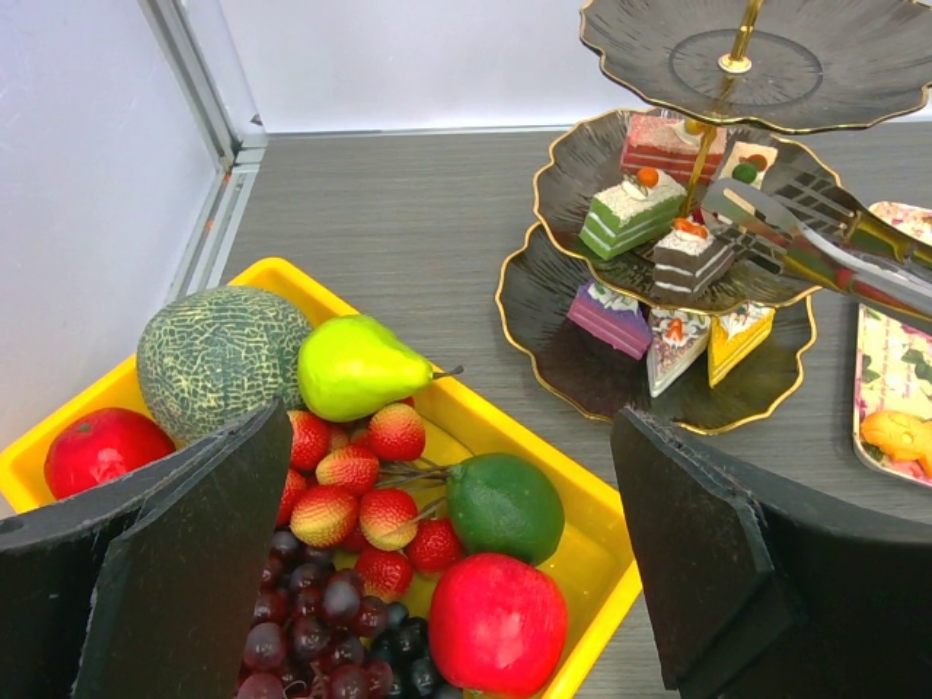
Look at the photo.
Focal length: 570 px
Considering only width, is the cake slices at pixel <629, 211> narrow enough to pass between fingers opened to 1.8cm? no
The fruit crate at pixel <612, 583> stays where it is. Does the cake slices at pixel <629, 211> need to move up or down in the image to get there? down
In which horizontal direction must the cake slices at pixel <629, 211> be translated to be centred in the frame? left
